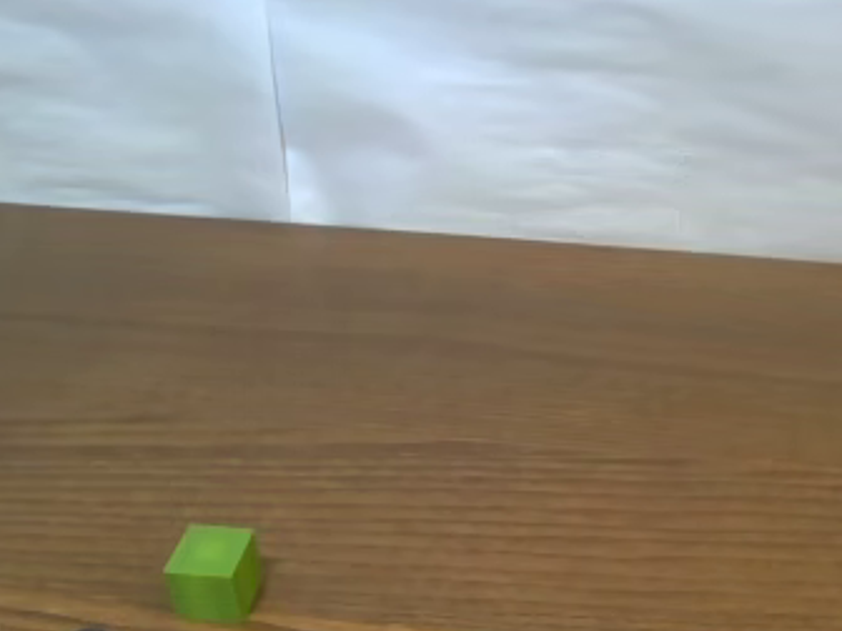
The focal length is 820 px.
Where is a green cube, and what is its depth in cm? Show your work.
Position in the image: (214, 574)
Endpoints: (213, 524), (213, 622)
Apparent span = 622 − 524 = 98 px
Real span ≈ 3.8 cm
Depth = focal length × real span ÷ apparent span = 820 × 3.8 ÷ 98 = 31.8 cm
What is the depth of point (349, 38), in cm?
56.8
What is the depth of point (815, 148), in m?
0.589
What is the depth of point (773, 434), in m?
0.447
